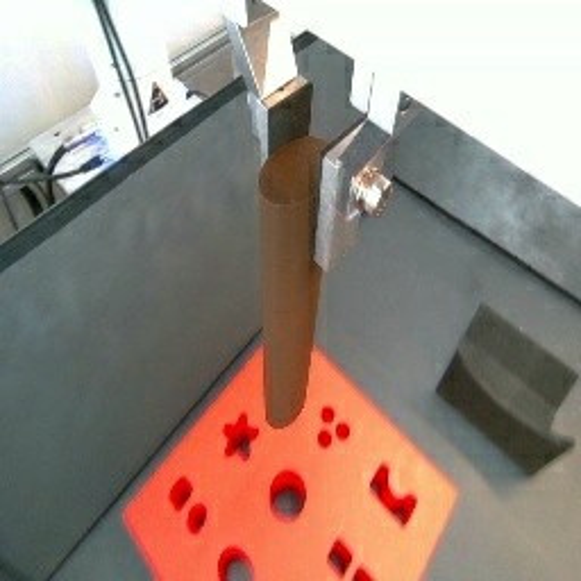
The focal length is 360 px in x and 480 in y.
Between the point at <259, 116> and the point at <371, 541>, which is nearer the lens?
The point at <259, 116>
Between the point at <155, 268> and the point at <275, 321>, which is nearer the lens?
The point at <275, 321>
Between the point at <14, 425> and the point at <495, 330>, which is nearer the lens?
The point at <14, 425>
